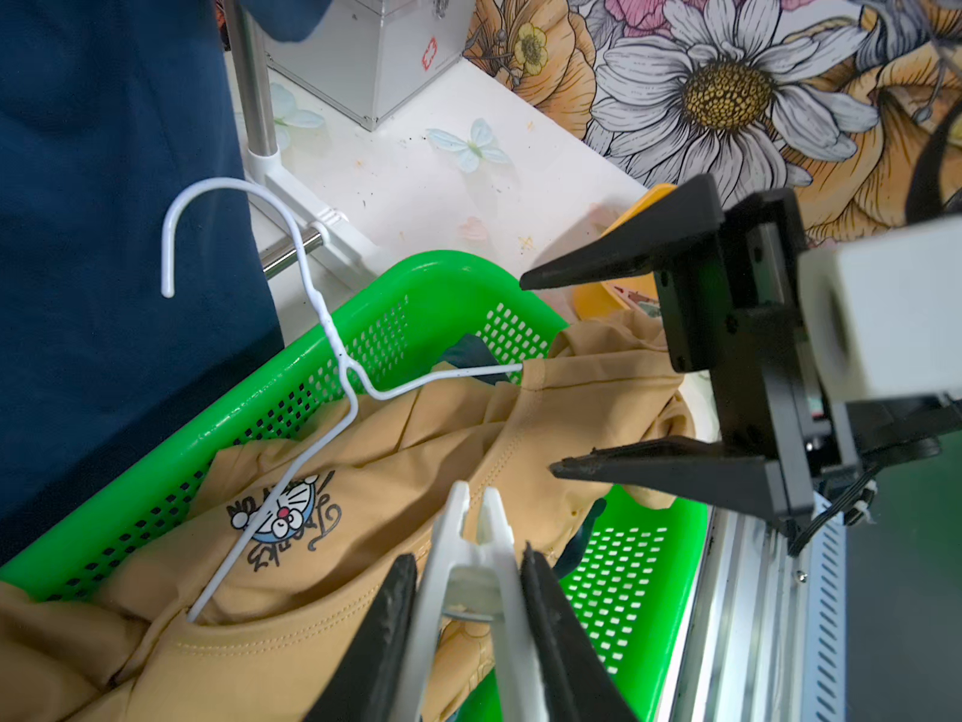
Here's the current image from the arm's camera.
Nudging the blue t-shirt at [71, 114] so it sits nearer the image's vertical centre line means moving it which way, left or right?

right

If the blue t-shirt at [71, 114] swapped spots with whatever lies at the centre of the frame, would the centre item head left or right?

left

